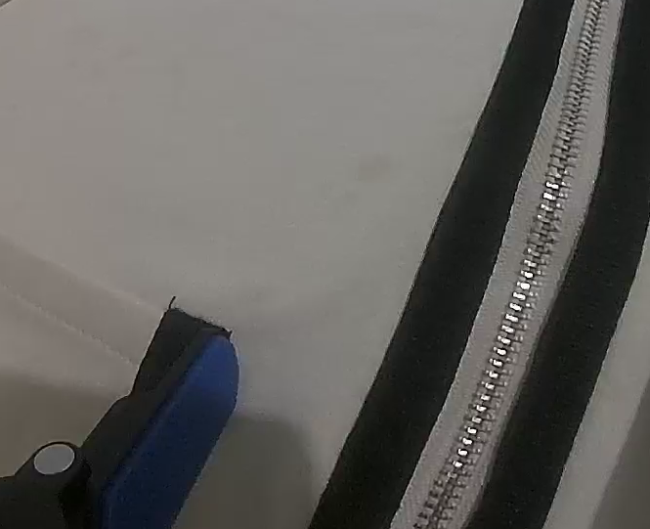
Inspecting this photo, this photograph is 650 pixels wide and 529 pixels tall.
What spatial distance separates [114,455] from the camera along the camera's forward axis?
0.082 m

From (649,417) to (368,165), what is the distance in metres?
0.080

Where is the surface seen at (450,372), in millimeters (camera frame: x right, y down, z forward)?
(23, 21, 113)

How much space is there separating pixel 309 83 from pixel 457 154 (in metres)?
0.043

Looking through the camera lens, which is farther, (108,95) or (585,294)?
(108,95)

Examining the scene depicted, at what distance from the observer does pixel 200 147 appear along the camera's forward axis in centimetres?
14.5

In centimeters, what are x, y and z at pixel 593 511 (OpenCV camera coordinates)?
(4.6, 4.8, 9.7)

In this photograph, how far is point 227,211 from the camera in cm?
13.6

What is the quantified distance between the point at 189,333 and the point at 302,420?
1.21 inches

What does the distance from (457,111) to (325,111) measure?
0.104 ft

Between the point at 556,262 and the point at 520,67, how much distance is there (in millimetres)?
52

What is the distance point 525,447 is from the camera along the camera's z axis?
0.105m

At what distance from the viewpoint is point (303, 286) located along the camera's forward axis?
125 mm

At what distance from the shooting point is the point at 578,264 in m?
0.114

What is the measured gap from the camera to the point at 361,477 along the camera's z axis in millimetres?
109

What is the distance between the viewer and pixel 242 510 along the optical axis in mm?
111

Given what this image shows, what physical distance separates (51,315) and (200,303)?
41mm

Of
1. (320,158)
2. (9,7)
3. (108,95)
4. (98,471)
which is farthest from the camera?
(9,7)

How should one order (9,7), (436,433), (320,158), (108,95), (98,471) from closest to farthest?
(98,471) < (436,433) < (320,158) < (108,95) < (9,7)

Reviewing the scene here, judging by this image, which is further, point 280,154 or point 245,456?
point 280,154

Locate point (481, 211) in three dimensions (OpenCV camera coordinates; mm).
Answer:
(32, -11, 122)

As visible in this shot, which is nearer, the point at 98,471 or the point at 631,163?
the point at 98,471

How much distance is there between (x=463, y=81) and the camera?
0.137 m
